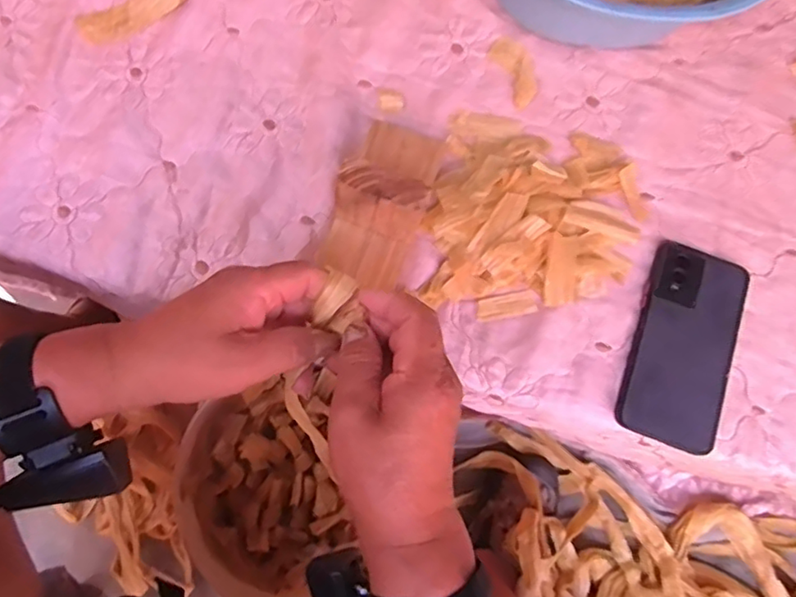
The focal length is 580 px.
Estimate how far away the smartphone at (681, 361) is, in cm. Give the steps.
Edges: (707, 253), (660, 442)
Physical span across the view ~ 16.2 cm
Apparent span = sqrt((707 - 660)**2 + (442 - 253)**2) = 195 px
Depth = focal length * physical span / apparent span = 580 * 16.2 / 195 = 48.2 cm
